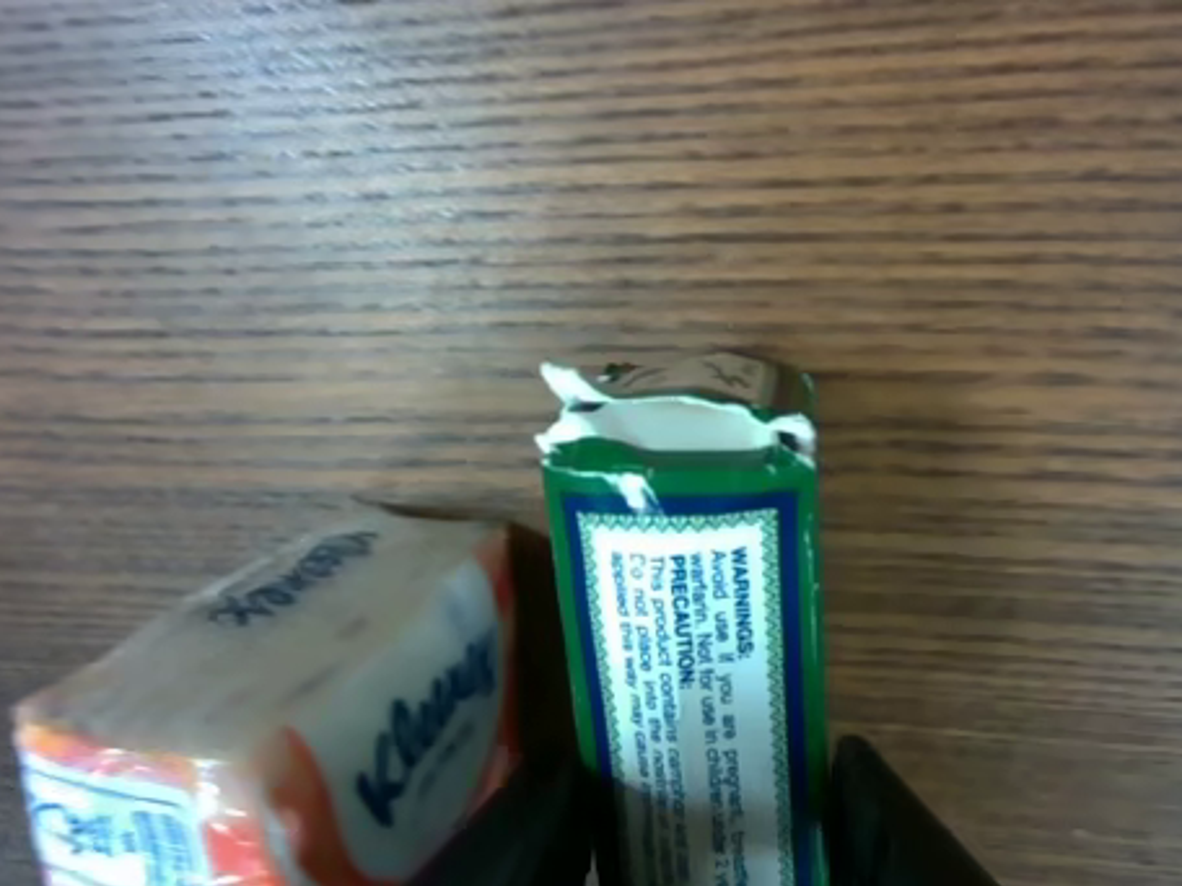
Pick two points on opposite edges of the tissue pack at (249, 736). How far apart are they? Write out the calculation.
Actual size ~ 5.2 cm
Edge pixels: (21, 773), (520, 693)
Size in the image = sqrt((520 - 21)**2 + (773 - 693)**2) = 505 px
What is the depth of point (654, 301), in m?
0.100
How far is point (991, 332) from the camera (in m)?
0.095
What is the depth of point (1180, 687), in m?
0.103
